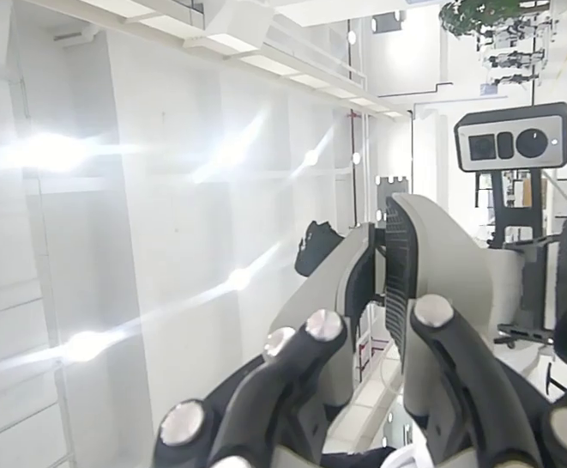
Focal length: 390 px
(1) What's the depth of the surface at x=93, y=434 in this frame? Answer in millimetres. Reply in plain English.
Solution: The estimated depth of the surface at x=93, y=434 from the camera is 4684 millimetres.
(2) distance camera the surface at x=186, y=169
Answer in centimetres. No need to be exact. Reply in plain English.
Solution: The surface at x=186, y=169 sits 522 centimetres from the camera.
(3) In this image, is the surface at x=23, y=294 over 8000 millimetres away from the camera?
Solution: Nope
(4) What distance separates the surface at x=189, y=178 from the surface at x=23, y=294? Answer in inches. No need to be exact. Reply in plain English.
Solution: The actual distance between the surface at x=189, y=178 and the surface at x=23, y=294 is close to 77 inches.
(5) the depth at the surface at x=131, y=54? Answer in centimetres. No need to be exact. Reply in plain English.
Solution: The surface at x=131, y=54 appears at a camera distance of 481 centimetres.
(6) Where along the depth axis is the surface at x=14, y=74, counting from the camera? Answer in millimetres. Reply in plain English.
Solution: The surface at x=14, y=74 lies at roughly 4252 millimetres from the camera.
